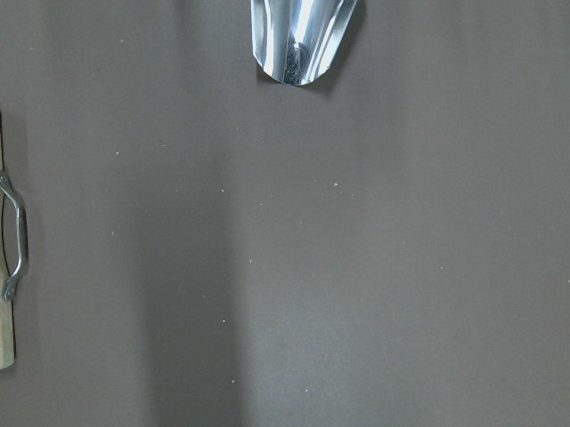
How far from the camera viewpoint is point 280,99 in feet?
1.217

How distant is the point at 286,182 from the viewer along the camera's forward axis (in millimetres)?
371

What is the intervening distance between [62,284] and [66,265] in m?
0.018

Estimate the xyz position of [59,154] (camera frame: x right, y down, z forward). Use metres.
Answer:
(-0.208, -0.053, 0.377)

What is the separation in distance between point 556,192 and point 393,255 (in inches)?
6.09

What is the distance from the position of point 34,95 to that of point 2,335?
21.9cm

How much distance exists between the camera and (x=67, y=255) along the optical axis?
37.7cm

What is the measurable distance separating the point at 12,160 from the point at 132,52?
0.149 meters

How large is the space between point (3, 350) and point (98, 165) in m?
0.185

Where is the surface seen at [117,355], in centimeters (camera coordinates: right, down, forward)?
(-15.4, 13.1, 37.6)

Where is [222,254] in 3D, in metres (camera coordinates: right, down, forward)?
(-0.058, 0.039, 0.373)

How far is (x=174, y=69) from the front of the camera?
0.373m

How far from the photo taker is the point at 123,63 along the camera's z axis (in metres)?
0.375

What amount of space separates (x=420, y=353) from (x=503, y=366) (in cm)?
7.5

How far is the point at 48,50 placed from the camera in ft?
1.235

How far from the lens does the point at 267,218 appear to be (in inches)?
14.63

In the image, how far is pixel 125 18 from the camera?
1.228 feet

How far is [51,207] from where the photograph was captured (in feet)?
1.237
